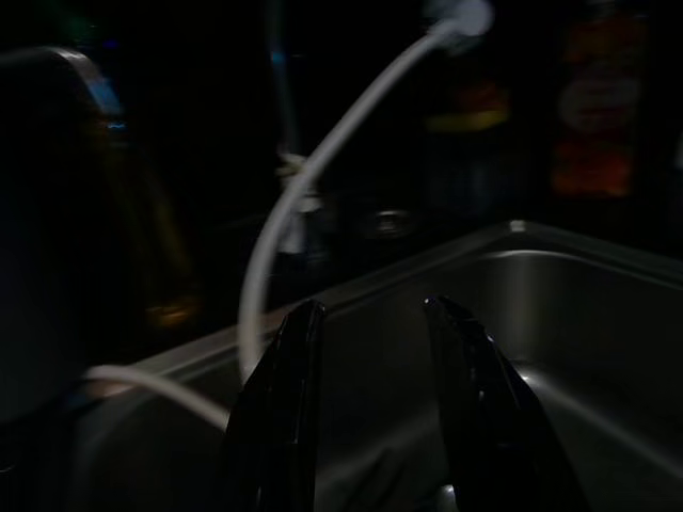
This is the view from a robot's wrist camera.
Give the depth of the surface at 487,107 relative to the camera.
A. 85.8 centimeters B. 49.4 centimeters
B
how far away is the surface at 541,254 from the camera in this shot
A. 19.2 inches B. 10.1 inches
A
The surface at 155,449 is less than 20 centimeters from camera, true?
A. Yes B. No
B
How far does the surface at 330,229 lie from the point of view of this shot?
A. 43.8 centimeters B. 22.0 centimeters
A
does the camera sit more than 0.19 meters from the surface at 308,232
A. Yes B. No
A
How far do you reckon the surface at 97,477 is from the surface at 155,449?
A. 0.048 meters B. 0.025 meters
A
